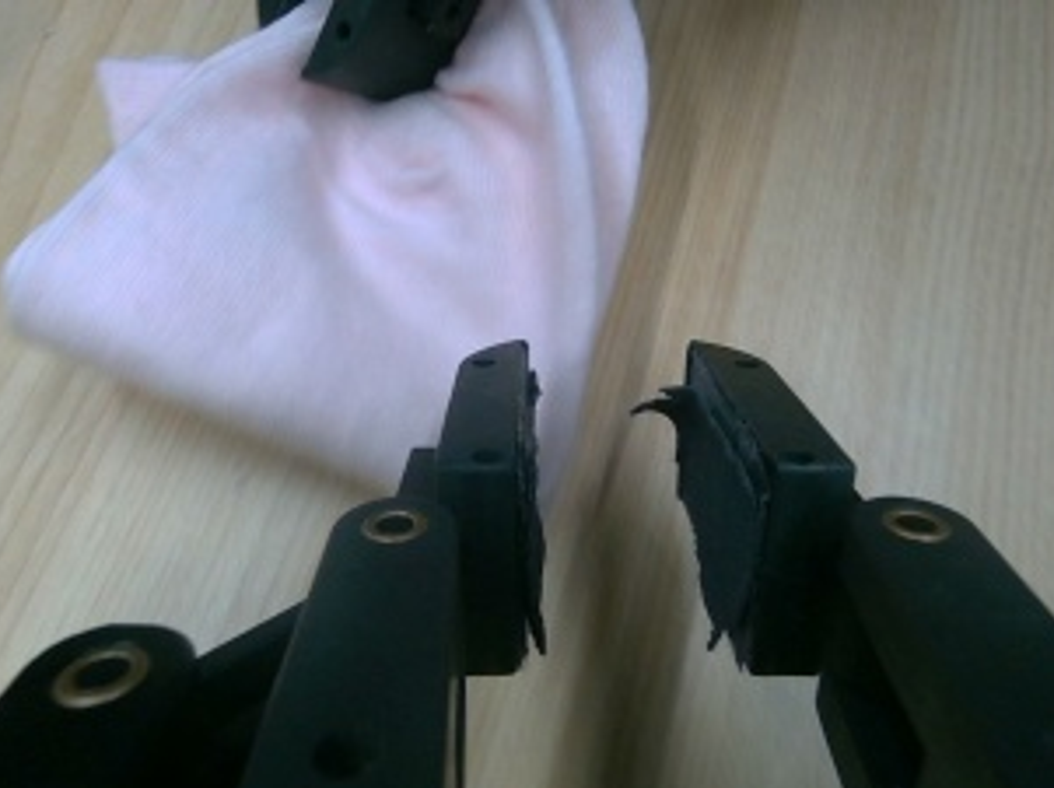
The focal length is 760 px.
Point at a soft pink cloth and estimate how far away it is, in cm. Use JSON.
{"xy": [313, 236], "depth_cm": 11.9}
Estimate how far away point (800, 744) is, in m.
0.106
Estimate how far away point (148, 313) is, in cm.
10.8
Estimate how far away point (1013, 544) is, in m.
0.116
